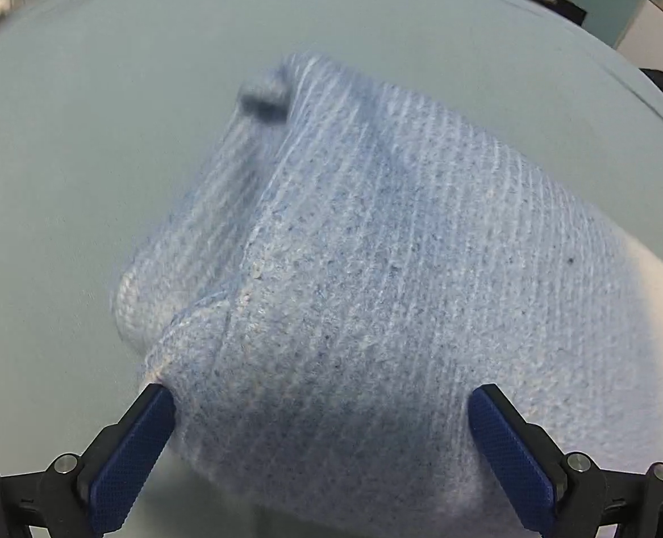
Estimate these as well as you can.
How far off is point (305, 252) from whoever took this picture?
0.13 metres

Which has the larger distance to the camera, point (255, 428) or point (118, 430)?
point (255, 428)

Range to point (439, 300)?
0.14 metres

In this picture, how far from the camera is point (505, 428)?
0.09 metres

